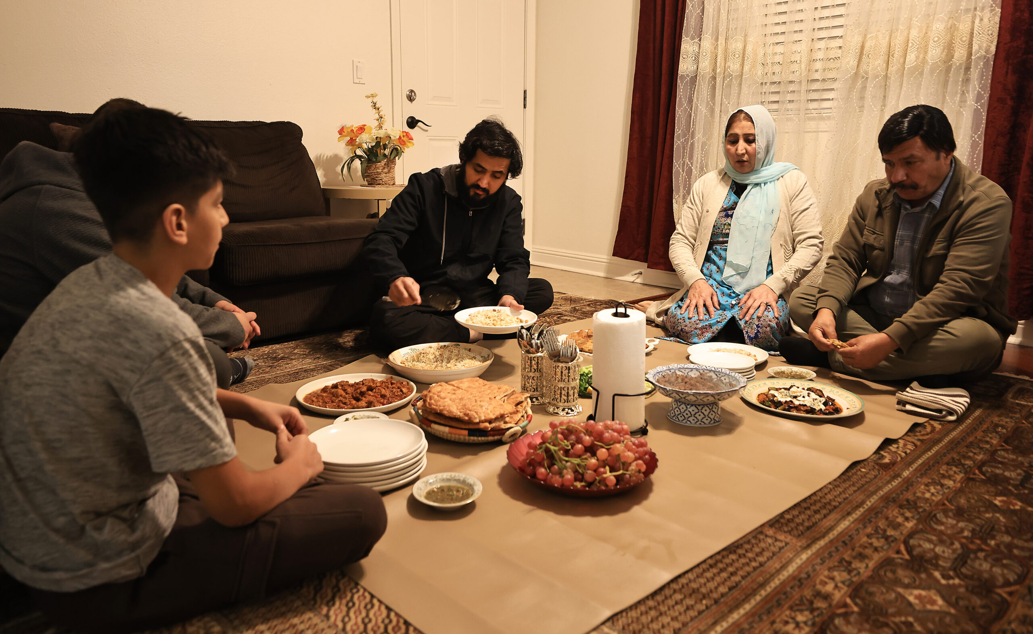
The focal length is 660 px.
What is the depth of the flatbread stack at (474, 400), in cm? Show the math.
Endpoints: (419, 405), (530, 410)
Real size ≈ 31.0 cm
Size in pixels = sqrt((530 - 419)^2 + (410 - 405)^2) = 111 px
Distance from the camera = focal length * real size / size in pixels = 660 * 31.0 / 111 = 184.3 cm
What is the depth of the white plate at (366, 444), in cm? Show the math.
Endpoints: (316, 446), (424, 435)
Real size ≈ 27.3 cm
Size in pixels = sqrt((424 - 316)^2 + (446 - 435)^2) = 109 px
Distance from the camera = focal length * real size / size in pixels = 660 * 27.3 / 109 = 165.3 cm
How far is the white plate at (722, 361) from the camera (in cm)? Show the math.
Endpoints: (691, 354), (754, 366)
Real size ≈ 23.8 cm
Size in pixels = sqrt((754 - 691)^2 + (366 - 354)^2) = 64 px
Distance from the camera = focal length * real size / size in pixels = 660 * 23.8 / 64 = 245.4 cm
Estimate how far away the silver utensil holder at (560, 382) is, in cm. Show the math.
Endpoints: (577, 356), (576, 415)
Real size ≈ 18.3 cm
Size in pixels = sqrt((577 - 576)^2 + (415 - 356)^2) = 59 px
Distance from the camera = focal length * real size / size in pixels = 660 * 18.3 / 59 = 204.7 cm
